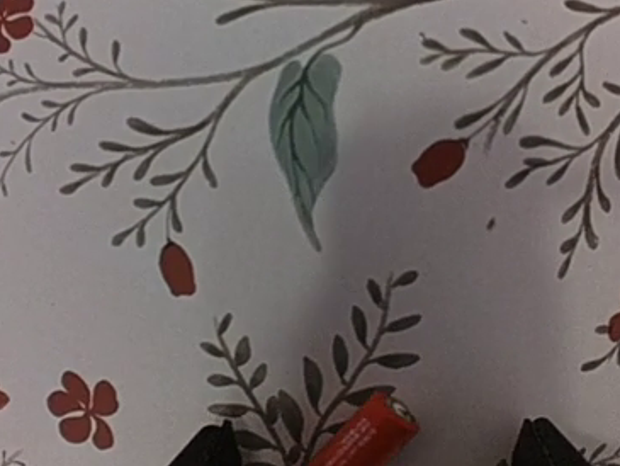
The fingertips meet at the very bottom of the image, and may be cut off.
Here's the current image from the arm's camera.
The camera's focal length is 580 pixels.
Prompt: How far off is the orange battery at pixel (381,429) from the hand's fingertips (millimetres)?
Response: Estimated at 6 mm.

